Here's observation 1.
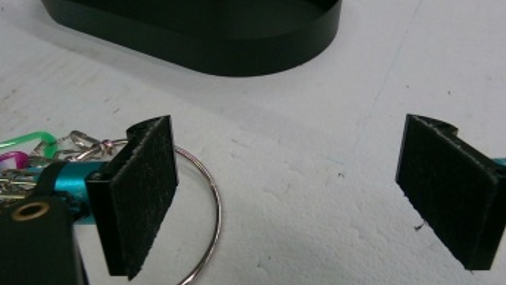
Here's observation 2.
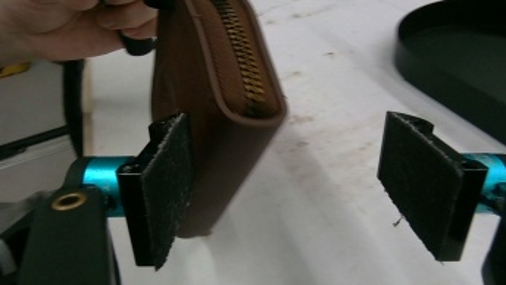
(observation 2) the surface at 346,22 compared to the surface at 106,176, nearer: surface at 106,176
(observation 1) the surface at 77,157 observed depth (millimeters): 185
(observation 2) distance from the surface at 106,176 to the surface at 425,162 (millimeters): 85
